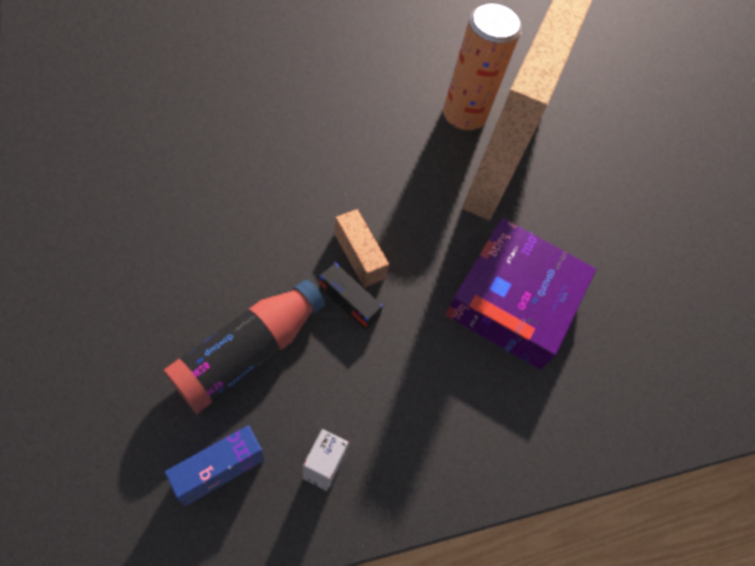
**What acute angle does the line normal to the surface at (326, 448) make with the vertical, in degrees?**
0 degrees

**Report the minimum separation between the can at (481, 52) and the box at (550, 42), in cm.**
1.7 centimetres

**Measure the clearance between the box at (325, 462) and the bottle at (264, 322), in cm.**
8.3 centimetres

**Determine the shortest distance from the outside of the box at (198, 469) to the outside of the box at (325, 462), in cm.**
3.6 centimetres

